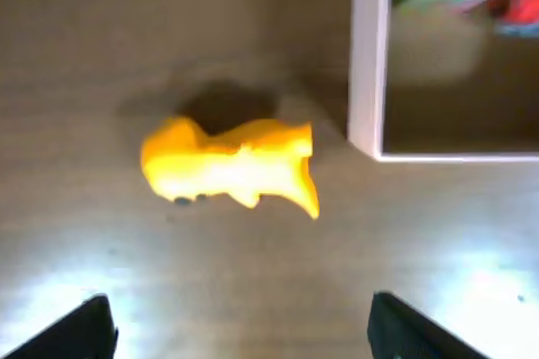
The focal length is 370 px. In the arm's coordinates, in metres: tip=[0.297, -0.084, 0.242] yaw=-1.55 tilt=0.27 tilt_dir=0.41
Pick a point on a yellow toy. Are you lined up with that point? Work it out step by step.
Yellow toy: at (246, 163)
Spot straight below the gripper: (271, 175)
Gap right in the image ~ -0.019 m
Gap up in the image ~ 0.010 m
Image right, in the arm's axes = (cos(yaw), sin(yaw)) = (cos(-1.55), sin(-1.55)) = (0.021, -1.000)
Image up, in the arm's axes = (-sin(yaw), cos(yaw)) = (1.000, 0.021)
Move = gap right * image right + gap up * image up = -0.019 * (0.021, -1.000) + 0.010 * (1.000, 0.021) = (0.010, 0.019) m
New position = tip + move = (0.297, -0.084) + (0.010, 0.019) = (0.307, -0.065) m
Length of the move = sqrt(0.010**2 + 0.019**2) = 0.021 m
Lined up (within 0.02 m)? 0.021 >= 0.02, so no
